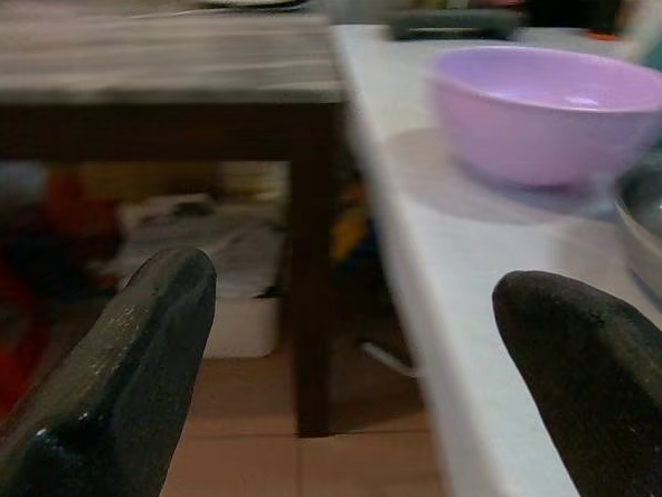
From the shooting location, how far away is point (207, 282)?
9.6 centimetres

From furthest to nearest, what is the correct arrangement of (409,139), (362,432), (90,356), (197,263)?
(362,432) → (409,139) → (197,263) → (90,356)

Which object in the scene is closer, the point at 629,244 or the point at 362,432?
the point at 629,244

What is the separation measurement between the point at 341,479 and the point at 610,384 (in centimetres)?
87.6

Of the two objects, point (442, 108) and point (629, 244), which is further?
point (442, 108)

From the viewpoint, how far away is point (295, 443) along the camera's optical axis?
894 millimetres

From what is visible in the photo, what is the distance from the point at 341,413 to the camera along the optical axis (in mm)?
944

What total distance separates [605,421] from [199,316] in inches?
2.87

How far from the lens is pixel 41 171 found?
102.1 centimetres

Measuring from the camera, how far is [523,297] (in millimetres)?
94

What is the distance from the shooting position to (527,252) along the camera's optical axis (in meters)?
0.23

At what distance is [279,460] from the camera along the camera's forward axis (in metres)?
0.87

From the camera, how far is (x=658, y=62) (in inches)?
12.45

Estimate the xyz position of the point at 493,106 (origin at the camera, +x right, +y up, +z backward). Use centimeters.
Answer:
(8.8, 7.6, -24.5)

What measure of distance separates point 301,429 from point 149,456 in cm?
88.5

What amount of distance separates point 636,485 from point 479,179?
9.65 inches

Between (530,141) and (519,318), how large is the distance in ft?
0.59

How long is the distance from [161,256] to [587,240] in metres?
0.22

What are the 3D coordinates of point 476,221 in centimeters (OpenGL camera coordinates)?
(8.1, 1.5, -25.2)

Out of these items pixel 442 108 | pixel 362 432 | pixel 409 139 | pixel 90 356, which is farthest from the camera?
pixel 362 432

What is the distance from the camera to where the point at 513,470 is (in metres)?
0.14

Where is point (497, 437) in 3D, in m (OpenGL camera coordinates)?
(0.057, -0.064, -0.155)

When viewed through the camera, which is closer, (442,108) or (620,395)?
(620,395)
